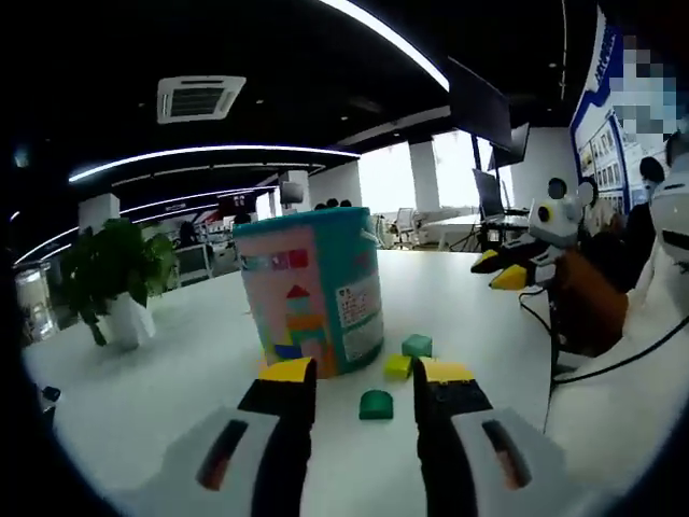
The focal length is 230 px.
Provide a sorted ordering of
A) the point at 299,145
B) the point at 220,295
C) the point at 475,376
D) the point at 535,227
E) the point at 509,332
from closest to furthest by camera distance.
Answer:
the point at 475,376, the point at 535,227, the point at 509,332, the point at 220,295, the point at 299,145

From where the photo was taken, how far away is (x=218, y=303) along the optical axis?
57.4 cm

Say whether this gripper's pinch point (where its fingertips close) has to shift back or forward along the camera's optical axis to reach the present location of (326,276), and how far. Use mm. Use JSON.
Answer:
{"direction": "forward", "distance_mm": 111}

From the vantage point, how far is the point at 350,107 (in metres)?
3.257

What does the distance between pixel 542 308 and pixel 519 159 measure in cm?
143.1

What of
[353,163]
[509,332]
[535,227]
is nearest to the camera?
[535,227]

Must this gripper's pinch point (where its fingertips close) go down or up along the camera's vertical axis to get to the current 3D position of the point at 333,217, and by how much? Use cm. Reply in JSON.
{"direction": "up", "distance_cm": 9.6}

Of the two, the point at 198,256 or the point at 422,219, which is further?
the point at 422,219

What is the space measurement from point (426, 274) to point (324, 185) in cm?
623.6

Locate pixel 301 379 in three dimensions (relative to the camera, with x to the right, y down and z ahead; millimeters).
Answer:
(-24, 50, 85)

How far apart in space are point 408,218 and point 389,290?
4.192m

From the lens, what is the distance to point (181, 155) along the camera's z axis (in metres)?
3.148

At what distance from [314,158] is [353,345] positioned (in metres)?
6.226

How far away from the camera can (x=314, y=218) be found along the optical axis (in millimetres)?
220

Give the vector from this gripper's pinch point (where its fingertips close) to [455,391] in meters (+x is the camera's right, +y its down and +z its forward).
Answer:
(0.036, -0.005, -0.059)

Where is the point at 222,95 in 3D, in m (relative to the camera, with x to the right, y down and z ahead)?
(-1.458, -1.770, 1.580)

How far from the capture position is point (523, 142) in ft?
3.708

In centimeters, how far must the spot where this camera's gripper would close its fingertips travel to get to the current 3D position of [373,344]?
17.4

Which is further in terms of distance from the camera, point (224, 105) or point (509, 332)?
point (224, 105)

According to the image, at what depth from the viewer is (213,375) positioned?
25.6 cm

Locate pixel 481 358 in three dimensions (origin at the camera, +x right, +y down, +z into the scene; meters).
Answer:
(0.161, 0.126, 0.247)

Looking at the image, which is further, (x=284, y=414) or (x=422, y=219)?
(x=422, y=219)

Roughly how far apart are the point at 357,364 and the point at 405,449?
137mm

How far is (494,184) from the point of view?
3.347 feet

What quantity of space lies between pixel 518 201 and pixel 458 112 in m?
3.897

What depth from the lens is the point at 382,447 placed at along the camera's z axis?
0.492ft

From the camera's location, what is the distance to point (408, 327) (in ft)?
1.190
